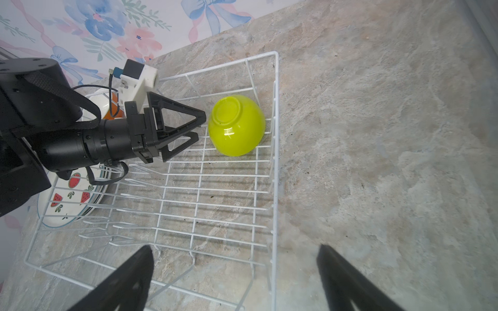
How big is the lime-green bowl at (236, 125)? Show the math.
Physical size ~ 9.7 cm
Edge pixels: (222, 98), (249, 151)
Apparent size = sqrt((249 - 222)**2 + (151 - 98)**2) = 59 px
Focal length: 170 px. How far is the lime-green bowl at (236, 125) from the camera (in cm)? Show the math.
Depth = focal length * physical size / apparent size = 170 * 9.7 / 59 = 27.9 cm
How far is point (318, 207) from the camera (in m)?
0.277
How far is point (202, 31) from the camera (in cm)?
50.0
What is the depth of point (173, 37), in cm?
51.7
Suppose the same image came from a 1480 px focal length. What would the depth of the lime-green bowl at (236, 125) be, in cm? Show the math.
Depth = focal length * physical size / apparent size = 1480 * 9.7 / 59 = 243.3 cm
